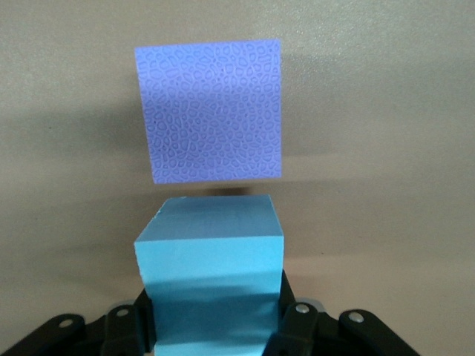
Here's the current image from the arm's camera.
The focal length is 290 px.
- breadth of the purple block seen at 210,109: 0.06 m
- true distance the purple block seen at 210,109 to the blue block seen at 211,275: 0.07 m
